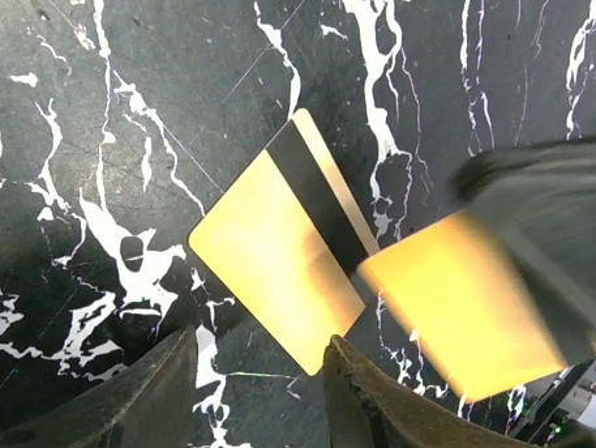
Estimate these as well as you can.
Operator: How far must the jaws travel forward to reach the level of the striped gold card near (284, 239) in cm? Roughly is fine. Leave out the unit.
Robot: 3
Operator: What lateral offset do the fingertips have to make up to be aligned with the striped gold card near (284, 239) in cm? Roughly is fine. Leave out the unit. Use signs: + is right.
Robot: 1
